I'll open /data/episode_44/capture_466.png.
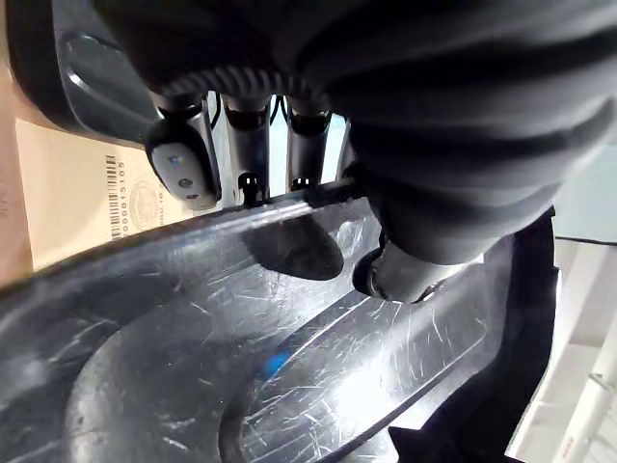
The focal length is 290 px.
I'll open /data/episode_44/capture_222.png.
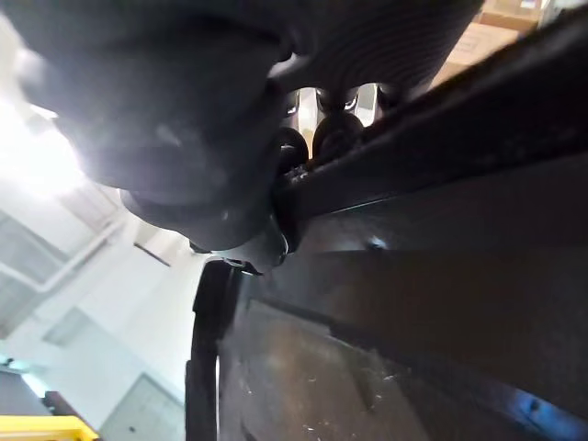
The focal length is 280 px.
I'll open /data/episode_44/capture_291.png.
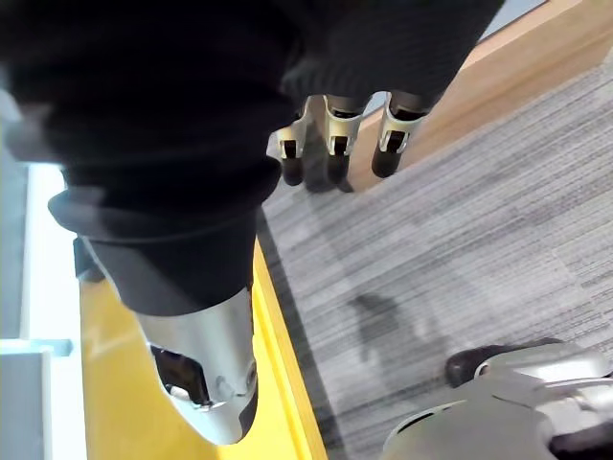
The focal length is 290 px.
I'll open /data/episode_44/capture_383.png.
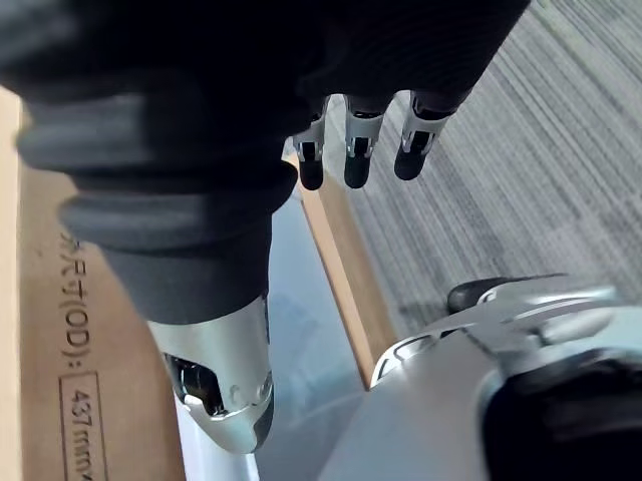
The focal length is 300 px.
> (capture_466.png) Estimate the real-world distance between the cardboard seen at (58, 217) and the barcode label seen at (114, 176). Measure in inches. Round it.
3 inches
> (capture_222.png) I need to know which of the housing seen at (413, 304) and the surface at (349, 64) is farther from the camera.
the housing seen at (413, 304)
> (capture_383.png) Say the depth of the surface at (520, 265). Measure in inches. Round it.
20 inches
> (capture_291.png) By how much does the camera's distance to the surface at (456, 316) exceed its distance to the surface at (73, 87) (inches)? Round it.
20 inches
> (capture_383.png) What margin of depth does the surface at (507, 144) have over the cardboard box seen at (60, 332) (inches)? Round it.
17 inches
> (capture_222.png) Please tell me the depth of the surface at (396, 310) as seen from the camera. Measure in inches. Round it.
3 inches
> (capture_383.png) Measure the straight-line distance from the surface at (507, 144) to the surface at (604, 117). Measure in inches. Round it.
6 inches
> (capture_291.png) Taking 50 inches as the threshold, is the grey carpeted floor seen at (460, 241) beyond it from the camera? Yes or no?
no
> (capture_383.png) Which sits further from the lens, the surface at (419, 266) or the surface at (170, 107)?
the surface at (419, 266)
